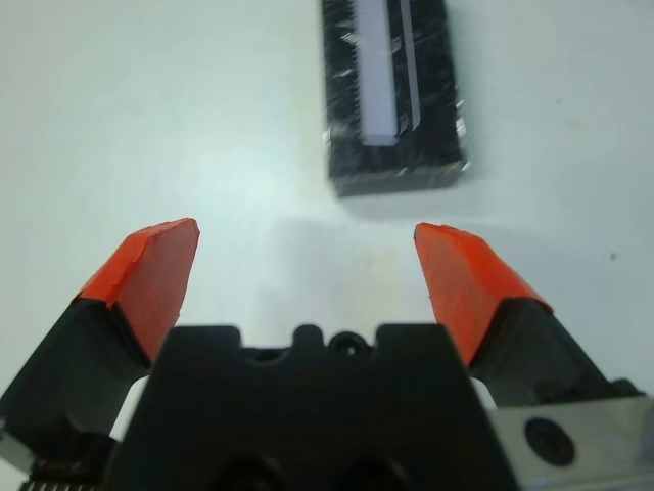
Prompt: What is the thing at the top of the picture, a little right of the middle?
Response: It's a dark rectangular block or box with a shiny surface and a pale strip on it.

Prompt: Is the spot at pixel <633, 364> less than 80 millimeters from the camera? Reply YES or NO.
Response: NO

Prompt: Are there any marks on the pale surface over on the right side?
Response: Yes, there are a few small dark specks on it.

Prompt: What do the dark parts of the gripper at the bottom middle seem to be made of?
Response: They look like they're made of black plastic.

Prompt: How far from the camera would you say the spot located at <393, 73> is? I need it in mm. Tell me briefly.
Response: Somewhere near 136 millimeters.

Prompt: Which object lies further away from the lens, the spot at pixel <243, 236> or the spot at pixel <71, 255>? Tell me briefly.
Response: The spot at pixel <71, 255>.

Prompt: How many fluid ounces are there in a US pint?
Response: There are 16 US fluid ounces in a US pint.

Prompt: What's the distance to the spot at pixel <86, 80> from the camera position? I need it in mm. Tell me briefly.
Response: It's roughly 219 millimeters from the lens.

